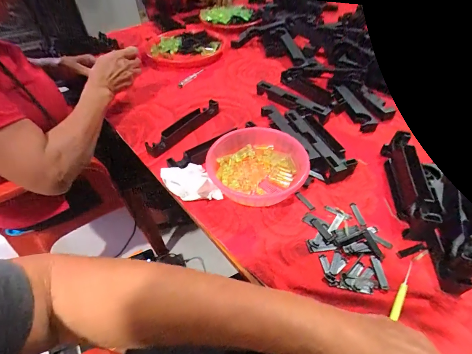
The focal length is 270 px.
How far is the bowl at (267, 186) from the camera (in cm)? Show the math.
Edges: (205, 166), (310, 166)
Physical size across the view ≈ 18.7 cm
Size in pixels = 310 - 205 = 105 px
Depth = focal length · physical size / size in pixels = 270 · 18.7 / 105 = 48.1 cm
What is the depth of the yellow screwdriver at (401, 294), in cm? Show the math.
Edges: (412, 261), (393, 320)
Physical size across the view ≈ 8.1 cm
Size in pixels = √((412 - 393)² + (320 - 261)²) = 62 px
Depth = focal length · physical size / size in pixels = 270 · 8.1 / 62 = 35.3 cm
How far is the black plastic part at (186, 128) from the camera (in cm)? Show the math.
Edges: (147, 152), (218, 103)
Physical size across the view ≈ 18.5 cm
Size in pixels = √((218 - 147)² + (152 - 103)²) = 86 px
Depth = focal length · physical size / size in pixels = 270 · 18.5 / 86 = 58.1 cm
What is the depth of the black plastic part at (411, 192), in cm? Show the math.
Edges: (390, 140), (428, 234)
Physical size across the view ≈ 16.7 cm
Size in pixels = √((428 - 390)² + (234 - 140)²) = 101 px
Depth = focal length · physical size / size in pixels = 270 · 16.7 / 101 = 44.6 cm
